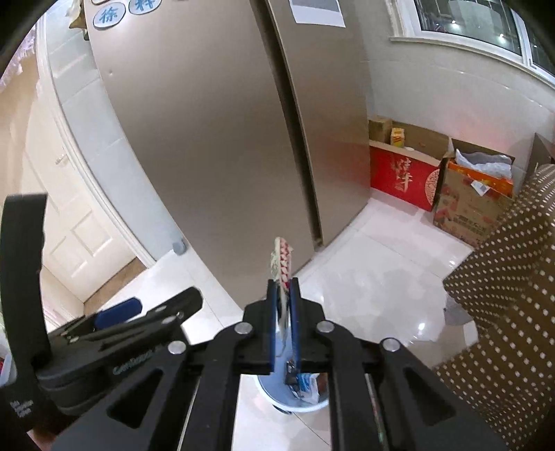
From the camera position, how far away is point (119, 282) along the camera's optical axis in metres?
1.22

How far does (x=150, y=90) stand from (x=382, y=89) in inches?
48.36

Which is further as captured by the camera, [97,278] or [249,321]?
[97,278]

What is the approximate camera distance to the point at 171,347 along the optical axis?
2.47 inches

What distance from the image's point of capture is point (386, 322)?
0.69 m

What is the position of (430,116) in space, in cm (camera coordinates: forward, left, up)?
(83.2, -83.6, 64.1)

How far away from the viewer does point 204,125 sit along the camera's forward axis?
17.18 inches

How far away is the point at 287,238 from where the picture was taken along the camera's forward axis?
806mm

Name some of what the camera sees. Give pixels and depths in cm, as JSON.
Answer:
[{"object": "flat printed wrapper", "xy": [282, 258], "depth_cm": 13.3}]

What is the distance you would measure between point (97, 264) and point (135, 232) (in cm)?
59.7

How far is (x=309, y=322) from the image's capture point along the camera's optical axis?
3.29 inches

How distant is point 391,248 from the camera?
0.92 m

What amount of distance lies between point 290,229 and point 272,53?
0.61 m

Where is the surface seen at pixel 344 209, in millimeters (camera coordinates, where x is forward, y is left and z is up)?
(992, -316, 109)

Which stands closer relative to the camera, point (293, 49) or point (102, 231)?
point (293, 49)

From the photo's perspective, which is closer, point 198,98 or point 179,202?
point 198,98

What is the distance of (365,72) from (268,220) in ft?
3.66

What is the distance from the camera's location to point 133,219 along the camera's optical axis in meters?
1.05
